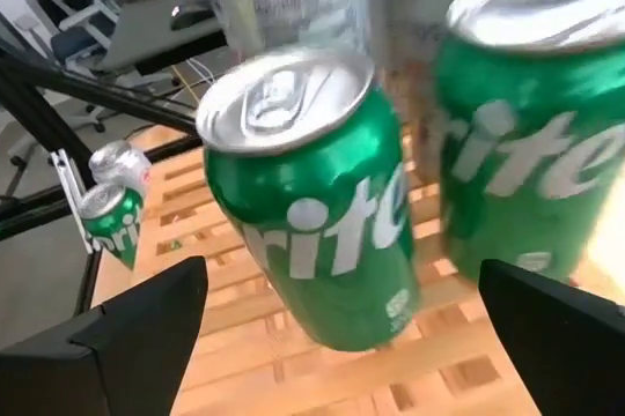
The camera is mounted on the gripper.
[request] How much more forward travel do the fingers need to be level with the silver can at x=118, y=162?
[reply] Roughly 13.4in ahead of the tips.
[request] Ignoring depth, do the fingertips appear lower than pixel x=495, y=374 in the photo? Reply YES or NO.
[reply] NO.
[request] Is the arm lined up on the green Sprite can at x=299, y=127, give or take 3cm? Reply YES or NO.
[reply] NO
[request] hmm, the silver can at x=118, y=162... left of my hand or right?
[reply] Left, I think.
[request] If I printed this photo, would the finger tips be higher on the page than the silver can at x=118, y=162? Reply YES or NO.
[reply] NO.
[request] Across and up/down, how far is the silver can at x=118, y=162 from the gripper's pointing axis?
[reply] You'd move 9.8in left and 1.9in down.
